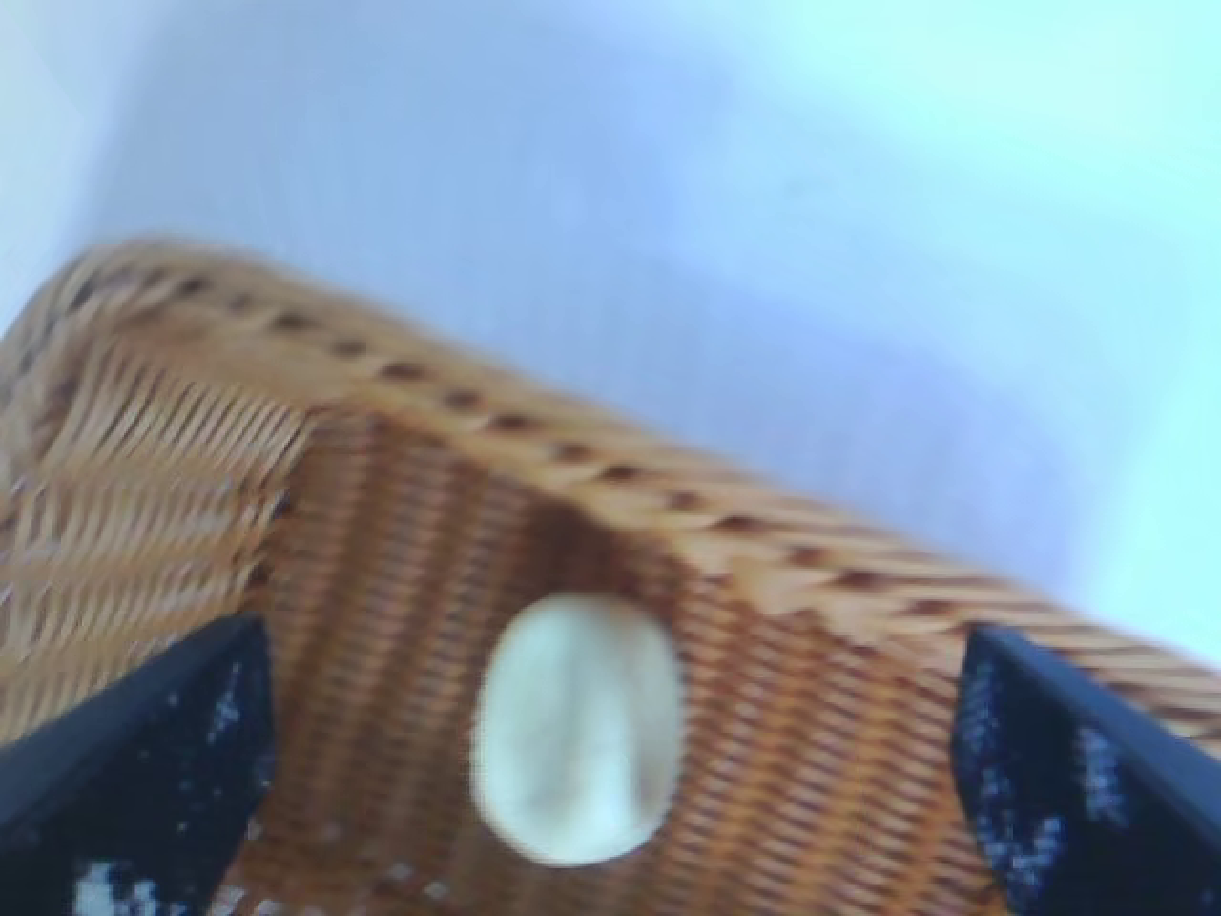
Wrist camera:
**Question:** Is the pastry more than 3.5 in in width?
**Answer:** no

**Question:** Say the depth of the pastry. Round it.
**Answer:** 10 in

